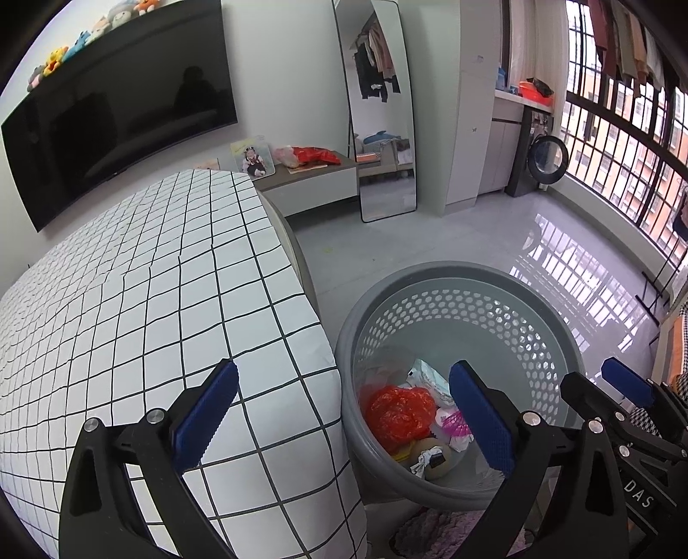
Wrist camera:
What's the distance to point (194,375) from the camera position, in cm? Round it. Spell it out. eighteen centimetres
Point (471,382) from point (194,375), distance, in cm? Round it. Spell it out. twenty centimetres
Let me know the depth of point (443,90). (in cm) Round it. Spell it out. one hundred ten centimetres
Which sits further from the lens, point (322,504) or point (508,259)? point (508,259)
